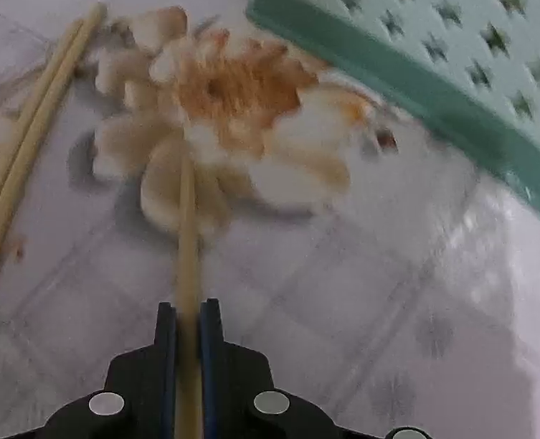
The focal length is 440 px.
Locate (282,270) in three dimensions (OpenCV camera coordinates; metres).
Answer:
(0.004, 0.016, 0.137)

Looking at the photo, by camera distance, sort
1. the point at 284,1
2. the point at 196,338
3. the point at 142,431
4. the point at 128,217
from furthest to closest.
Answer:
the point at 284,1 > the point at 128,217 > the point at 196,338 > the point at 142,431

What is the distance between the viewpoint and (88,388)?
0.116 metres

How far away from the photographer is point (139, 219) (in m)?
0.142

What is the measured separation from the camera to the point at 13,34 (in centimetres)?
18.8

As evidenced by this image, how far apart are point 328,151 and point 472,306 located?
0.075 m

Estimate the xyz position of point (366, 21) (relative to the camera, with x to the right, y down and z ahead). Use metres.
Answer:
(0.039, -0.074, 0.153)

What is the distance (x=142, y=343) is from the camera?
12.4cm

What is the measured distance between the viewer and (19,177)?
144 mm

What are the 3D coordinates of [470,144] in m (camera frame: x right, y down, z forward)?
(0.080, -0.028, 0.159)

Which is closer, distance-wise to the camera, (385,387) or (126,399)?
(126,399)

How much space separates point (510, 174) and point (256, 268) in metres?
0.106

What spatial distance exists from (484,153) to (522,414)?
0.096 meters

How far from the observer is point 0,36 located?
0.187 metres

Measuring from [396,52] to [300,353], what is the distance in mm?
113

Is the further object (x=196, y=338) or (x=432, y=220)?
(x=432, y=220)

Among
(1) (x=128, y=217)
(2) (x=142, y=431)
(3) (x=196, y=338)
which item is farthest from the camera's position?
(1) (x=128, y=217)

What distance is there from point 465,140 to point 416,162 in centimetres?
2.4

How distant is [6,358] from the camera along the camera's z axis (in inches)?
4.61

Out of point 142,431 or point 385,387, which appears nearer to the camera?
point 142,431

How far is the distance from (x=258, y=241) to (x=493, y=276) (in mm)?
85

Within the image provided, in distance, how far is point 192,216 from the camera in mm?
143

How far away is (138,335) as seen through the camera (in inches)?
4.91
